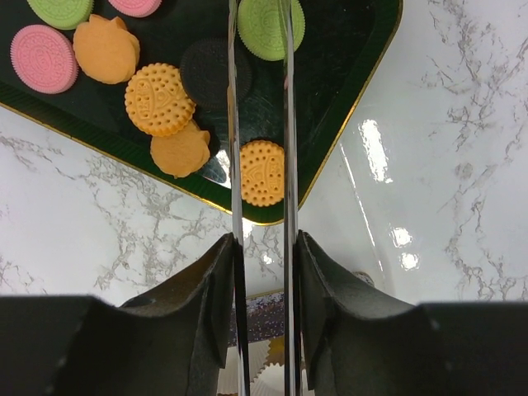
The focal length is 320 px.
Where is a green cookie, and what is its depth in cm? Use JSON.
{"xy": [61, 14], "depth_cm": 21.1}
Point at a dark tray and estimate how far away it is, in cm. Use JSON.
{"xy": [349, 35], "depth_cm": 21.3}
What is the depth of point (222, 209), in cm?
23.3
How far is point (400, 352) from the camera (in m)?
0.038
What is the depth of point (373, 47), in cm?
20.6
